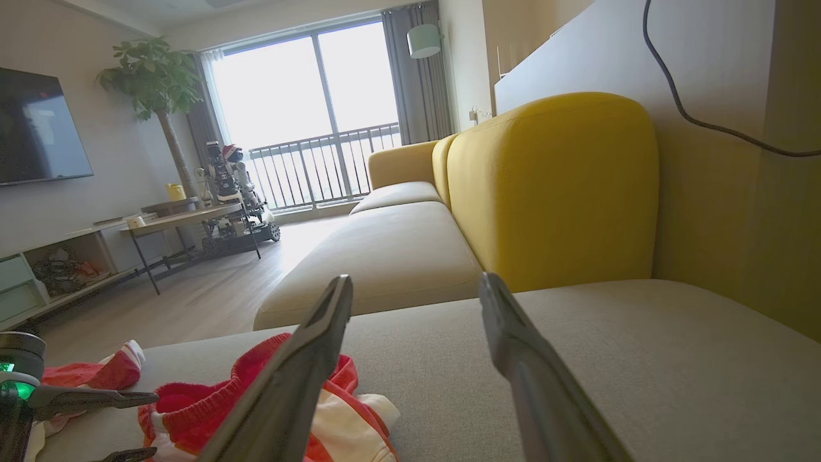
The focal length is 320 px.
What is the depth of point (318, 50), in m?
3.469
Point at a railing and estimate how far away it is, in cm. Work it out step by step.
Location: (306, 178)
Edge pixels: (320, 137), (333, 204)
Size in the image = sqrt((333 - 320)**2 + (204 - 137)**2) = 68 px
Physical size ~ 79.5 cm
Depth = focal length * physical size / size in the image = 320 * 79.5 / 68 = 374.1 cm
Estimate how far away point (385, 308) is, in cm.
68.1
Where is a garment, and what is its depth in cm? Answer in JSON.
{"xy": [355, 419], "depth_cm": 25.0}
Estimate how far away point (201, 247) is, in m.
2.887
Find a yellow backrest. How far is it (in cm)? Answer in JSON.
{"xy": [554, 165], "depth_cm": 56.2}
